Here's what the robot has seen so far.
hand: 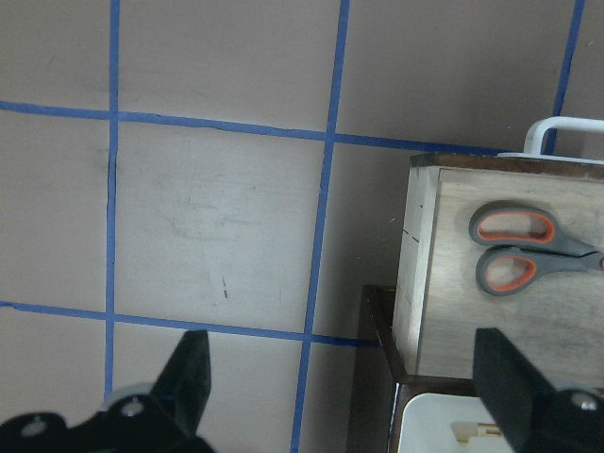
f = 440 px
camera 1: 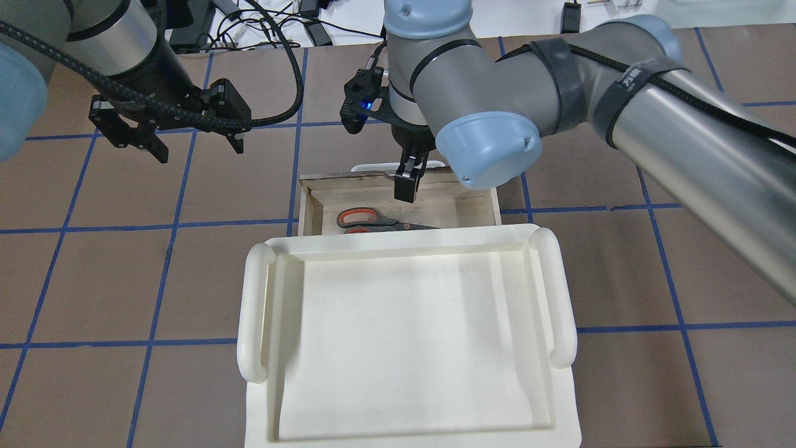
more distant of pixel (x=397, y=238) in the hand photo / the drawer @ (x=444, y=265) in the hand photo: Pixel (x=397, y=238) in the hand photo
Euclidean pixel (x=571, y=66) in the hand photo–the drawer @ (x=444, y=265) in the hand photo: 27 centimetres
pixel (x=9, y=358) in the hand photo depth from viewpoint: 54 centimetres
